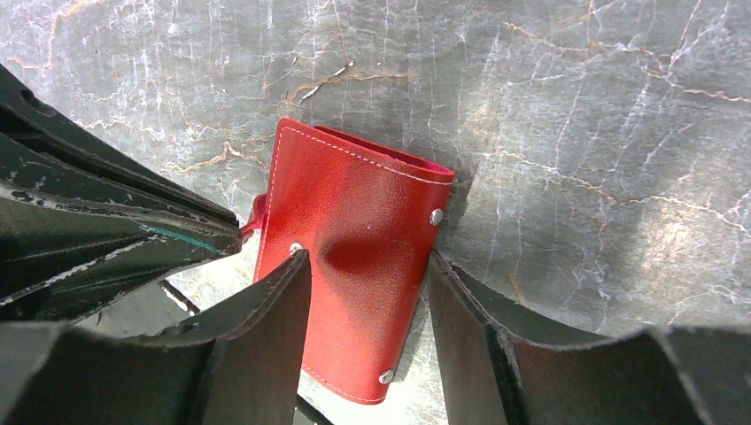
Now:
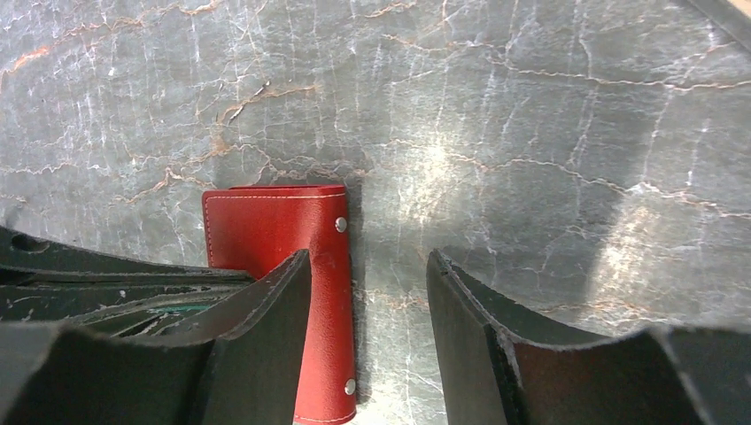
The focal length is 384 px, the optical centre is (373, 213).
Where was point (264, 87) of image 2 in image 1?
[346, 67]
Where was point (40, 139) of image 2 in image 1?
[93, 92]
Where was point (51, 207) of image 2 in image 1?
hidden
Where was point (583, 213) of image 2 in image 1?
[737, 274]
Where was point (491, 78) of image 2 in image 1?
[643, 94]
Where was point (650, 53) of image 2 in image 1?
out of view
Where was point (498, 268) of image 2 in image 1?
[608, 315]
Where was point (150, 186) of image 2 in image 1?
[206, 158]
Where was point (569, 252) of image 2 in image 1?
[707, 315]
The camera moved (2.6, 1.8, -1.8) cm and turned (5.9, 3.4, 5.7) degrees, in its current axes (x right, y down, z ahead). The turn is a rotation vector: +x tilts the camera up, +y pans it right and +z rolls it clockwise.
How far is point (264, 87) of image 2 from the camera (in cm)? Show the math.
In image 1: (346, 67)
Lens distortion: small
With the camera's turn undone = (346, 67) rotated by (-5.9, -3.4, -5.7) degrees = (312, 114)
Disparity in x = 312 - 264 = 48 px
Pixels from centre = 312 - 373 = -61 px
Depth = (focal length * move right - pixels from centre * move ahead) / disparity = (384 * 2.6 - (-61) * (-1.8)) / 48 = (998.4 - 109.8) / 48 = 888.6 / 48 = 18.5 cm
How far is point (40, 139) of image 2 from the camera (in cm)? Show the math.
In image 1: (93, 92)
Lens distortion: small
With the camera's turn undone = (93, 92) rotated by (-5.9, -3.4, -5.7) degrees = (55, 159)
Disparity in y = 159 - 139 = 20 px
Pixels from centre = 159 - 213 = -54 px
Depth = (focal length * move down - pixels from centre * move ahead) / disparity = (384 * 1.8 - (-54) * (-1.8)) / 20 = (691.2 - 97.2) / 20 = 594 / 20 = 29.7 cm
